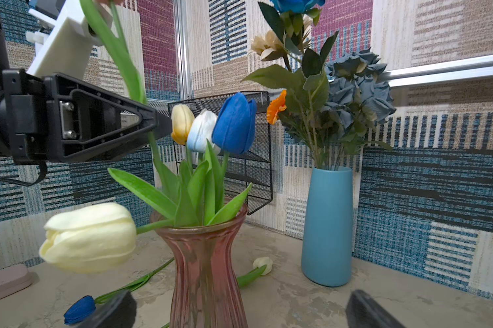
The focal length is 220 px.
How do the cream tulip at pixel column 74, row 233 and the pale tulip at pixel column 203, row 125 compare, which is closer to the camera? The cream tulip.
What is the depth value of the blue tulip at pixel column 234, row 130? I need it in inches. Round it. 7 in.
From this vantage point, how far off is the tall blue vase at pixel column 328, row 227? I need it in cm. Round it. 42 cm.
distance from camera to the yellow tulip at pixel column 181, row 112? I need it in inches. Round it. 10 in.
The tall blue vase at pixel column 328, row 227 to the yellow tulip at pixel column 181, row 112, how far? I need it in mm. 322 mm.
